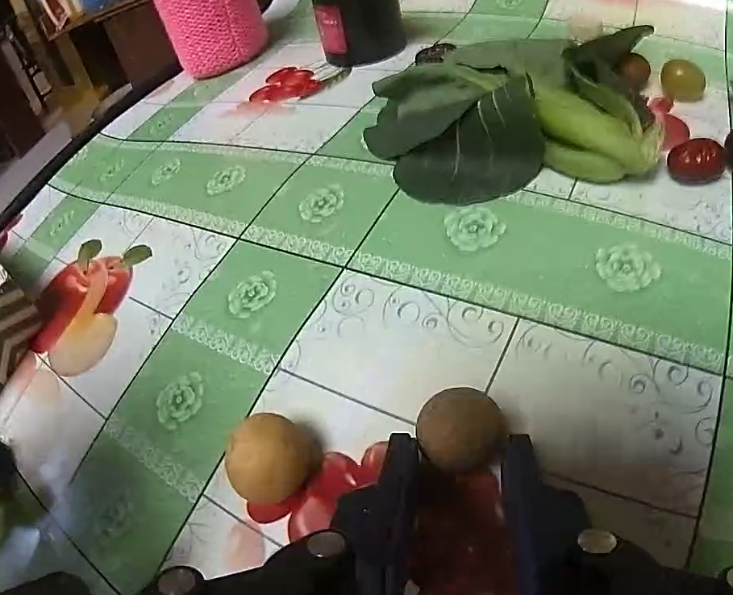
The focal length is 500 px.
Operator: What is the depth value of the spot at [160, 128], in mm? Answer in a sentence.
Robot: The z-distance from the camera to the spot at [160, 128] is 325 mm.
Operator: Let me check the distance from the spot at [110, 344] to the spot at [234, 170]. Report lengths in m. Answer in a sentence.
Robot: The spot at [110, 344] and the spot at [234, 170] sit about 0.110 m from each other.
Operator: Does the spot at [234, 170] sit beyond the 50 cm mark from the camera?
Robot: no
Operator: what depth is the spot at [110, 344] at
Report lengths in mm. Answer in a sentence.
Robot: The spot at [110, 344] lies at roughly 194 mm from the camera.
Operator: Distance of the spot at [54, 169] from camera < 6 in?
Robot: no
